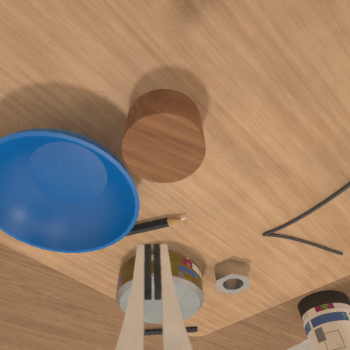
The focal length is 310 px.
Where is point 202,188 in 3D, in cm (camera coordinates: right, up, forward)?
(2.2, -1.2, 25.4)

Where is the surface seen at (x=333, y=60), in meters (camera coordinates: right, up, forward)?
(0.095, 0.069, 0.192)

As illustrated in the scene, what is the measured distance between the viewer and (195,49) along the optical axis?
0.607 feet

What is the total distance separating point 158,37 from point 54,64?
0.215ft

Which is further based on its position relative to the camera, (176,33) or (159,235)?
(159,235)

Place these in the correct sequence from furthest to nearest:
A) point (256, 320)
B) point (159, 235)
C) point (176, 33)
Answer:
point (256, 320) → point (159, 235) → point (176, 33)

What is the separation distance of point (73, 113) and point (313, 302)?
320 millimetres

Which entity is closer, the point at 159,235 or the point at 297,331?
the point at 159,235

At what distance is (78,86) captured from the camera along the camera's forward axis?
0.197 m

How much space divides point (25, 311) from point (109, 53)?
1.103 feet

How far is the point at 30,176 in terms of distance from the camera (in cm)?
23.7

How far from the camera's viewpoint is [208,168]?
0.792ft

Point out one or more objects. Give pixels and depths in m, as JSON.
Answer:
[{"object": "can", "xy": [182, 281], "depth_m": 0.279}, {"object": "nut", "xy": [229, 272], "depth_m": 0.302}, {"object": "bowl", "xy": [55, 190], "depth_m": 0.247}, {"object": "cylinder", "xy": [163, 136], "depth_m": 0.184}]

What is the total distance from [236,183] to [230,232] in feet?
0.192

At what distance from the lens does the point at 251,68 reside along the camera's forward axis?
193 millimetres

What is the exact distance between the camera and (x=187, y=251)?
305 mm

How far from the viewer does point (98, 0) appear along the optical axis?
6.60 inches

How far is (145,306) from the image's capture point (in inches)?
11.84
